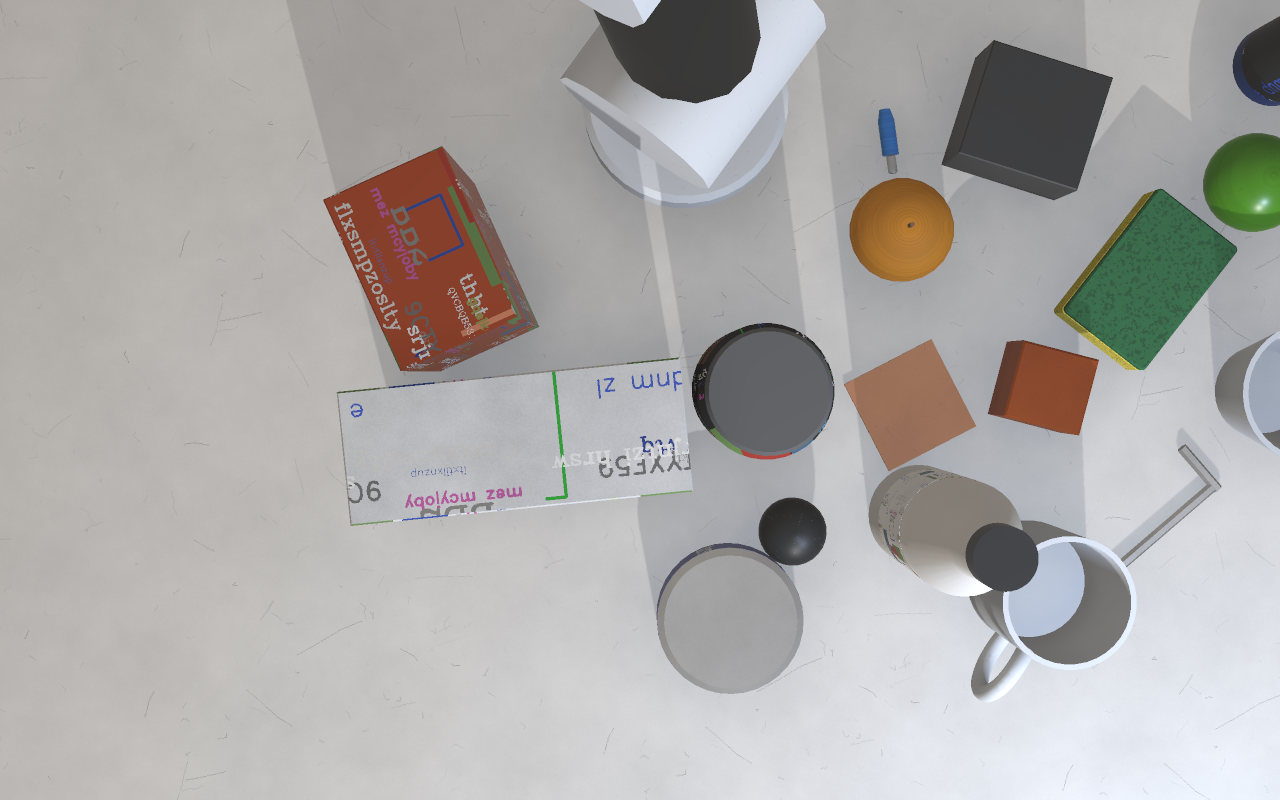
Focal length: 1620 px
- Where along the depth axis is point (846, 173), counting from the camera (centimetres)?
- 96.5cm
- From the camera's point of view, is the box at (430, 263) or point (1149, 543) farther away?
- Point (1149, 543)
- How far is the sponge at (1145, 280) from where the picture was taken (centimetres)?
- 93.7cm
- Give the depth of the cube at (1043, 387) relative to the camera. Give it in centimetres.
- 92.2cm
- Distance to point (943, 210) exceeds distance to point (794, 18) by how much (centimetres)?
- 15.3cm
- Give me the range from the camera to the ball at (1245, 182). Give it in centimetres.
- 91.2cm
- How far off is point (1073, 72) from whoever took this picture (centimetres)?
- 91.1cm
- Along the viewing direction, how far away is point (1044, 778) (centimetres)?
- 97.1cm
